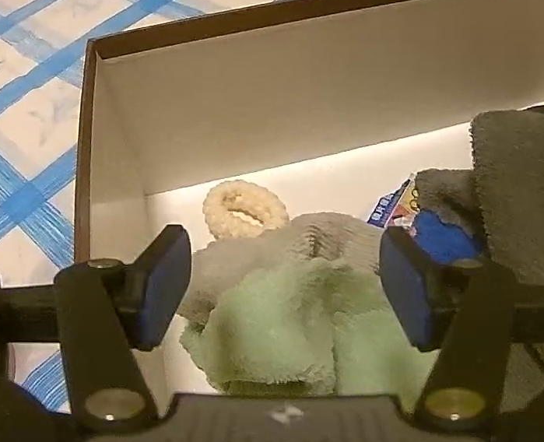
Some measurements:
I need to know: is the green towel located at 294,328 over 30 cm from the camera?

Nope.

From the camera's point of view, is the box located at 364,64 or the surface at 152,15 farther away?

surface at 152,15

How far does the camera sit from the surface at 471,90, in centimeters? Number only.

34.4

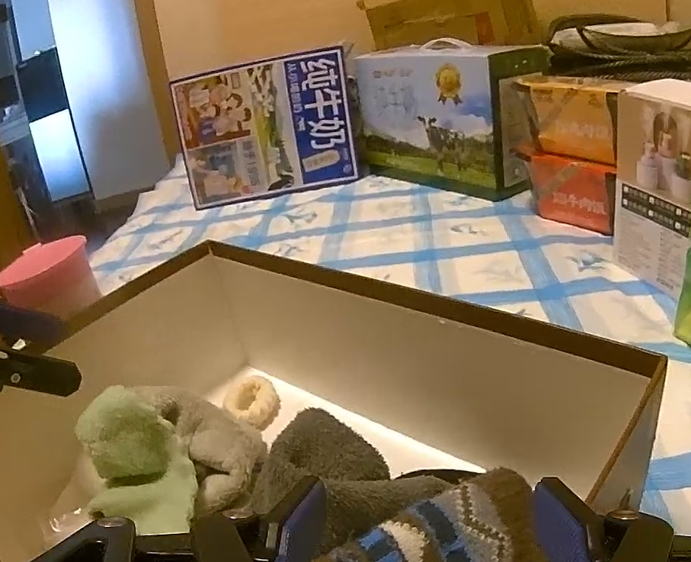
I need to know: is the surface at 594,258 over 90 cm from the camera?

Nope.

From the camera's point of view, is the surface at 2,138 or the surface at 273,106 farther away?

surface at 2,138

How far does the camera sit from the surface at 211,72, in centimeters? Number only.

84.6

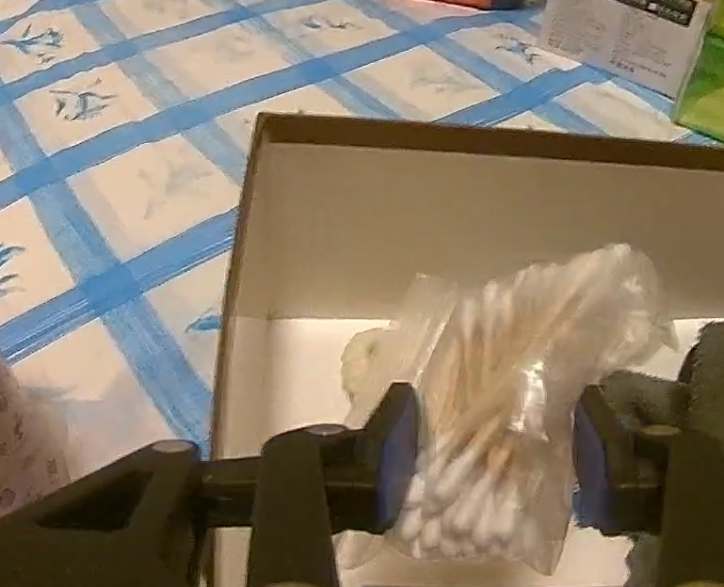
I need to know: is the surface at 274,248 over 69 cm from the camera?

Nope.

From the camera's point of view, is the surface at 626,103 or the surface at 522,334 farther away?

surface at 626,103

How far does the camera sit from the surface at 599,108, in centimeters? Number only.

50.4

